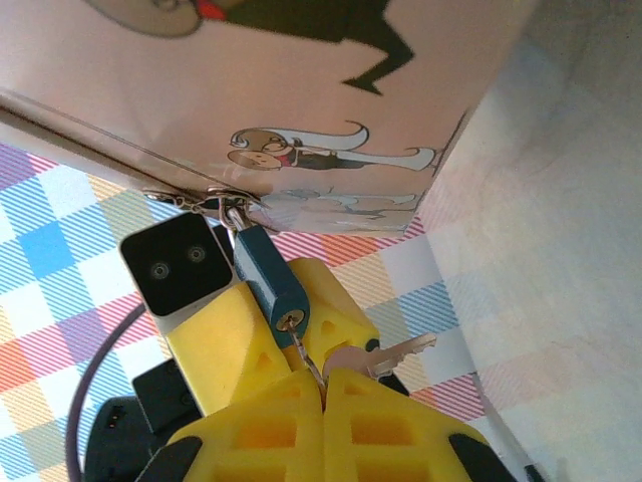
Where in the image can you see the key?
[396, 349]

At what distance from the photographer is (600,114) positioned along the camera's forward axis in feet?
0.46

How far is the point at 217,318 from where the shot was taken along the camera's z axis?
104 millimetres

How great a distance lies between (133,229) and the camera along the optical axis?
706 mm

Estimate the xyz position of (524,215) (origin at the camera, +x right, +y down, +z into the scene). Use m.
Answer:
(0.122, -0.016, 0.230)

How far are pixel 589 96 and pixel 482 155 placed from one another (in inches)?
4.76

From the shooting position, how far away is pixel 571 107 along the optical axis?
0.15 m

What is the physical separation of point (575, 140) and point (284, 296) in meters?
0.14

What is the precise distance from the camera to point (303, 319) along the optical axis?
101mm

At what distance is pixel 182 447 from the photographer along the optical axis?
6.1cm

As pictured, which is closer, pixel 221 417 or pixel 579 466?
pixel 221 417

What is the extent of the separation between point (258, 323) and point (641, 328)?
0.16 meters

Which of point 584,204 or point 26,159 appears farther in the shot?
point 26,159

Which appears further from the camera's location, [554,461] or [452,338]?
[452,338]

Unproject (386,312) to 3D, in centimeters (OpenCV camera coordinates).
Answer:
(12.3, 12.3, 68.7)

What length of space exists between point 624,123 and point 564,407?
23.6cm

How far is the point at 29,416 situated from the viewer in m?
0.76

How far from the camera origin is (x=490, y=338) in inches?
17.24
